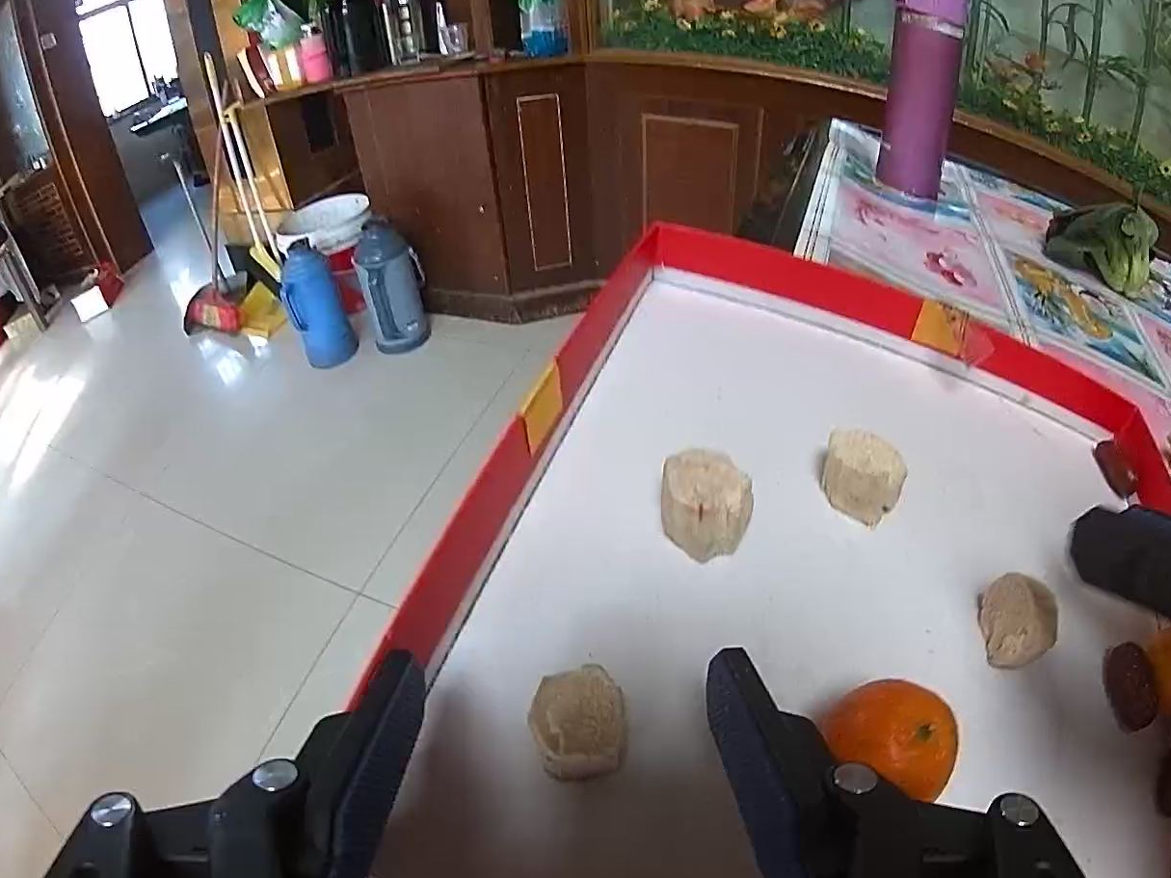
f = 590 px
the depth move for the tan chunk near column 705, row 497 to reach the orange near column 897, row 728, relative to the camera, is closer
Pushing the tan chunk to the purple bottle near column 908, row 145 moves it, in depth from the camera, farther
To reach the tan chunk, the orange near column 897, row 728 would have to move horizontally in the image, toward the left.
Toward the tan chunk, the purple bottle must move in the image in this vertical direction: down.
